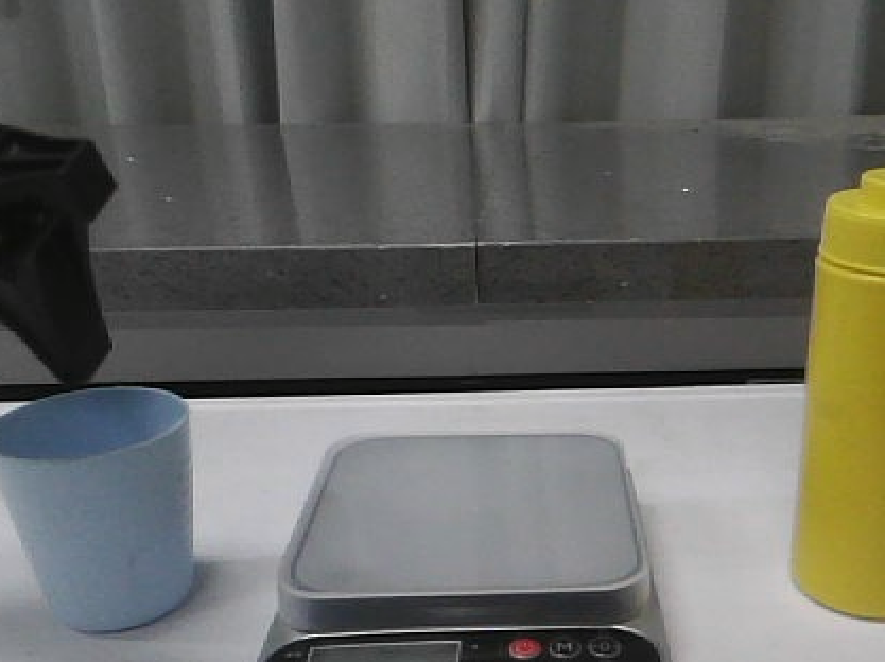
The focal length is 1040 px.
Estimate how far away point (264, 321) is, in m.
0.653
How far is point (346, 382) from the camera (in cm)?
67.2
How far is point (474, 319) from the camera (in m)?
0.664
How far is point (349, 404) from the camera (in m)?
0.651
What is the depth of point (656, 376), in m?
0.680
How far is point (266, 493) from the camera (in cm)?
54.4
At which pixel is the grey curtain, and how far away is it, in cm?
(151, 43), 120.2 cm
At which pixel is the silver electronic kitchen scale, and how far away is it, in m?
(436, 582), 0.393 m
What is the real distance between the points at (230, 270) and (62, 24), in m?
0.837
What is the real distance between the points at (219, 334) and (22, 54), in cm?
77.4
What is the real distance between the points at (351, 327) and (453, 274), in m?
0.079
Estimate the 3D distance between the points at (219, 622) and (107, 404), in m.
0.107
